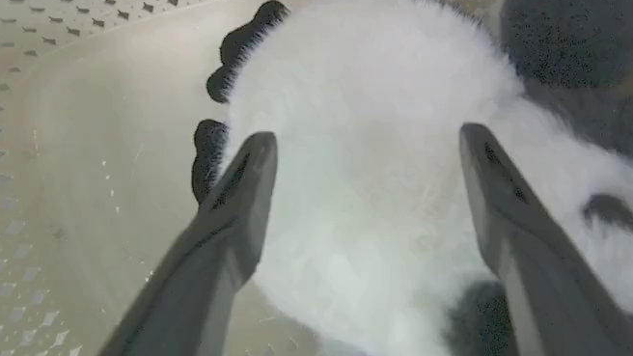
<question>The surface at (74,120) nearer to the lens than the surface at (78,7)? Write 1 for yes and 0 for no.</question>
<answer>0</answer>
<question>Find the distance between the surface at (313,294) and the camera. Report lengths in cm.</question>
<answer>14.1 cm</answer>
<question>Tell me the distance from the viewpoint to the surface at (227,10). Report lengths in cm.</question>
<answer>25.6 cm</answer>
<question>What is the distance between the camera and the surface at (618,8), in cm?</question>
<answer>12.7 cm</answer>
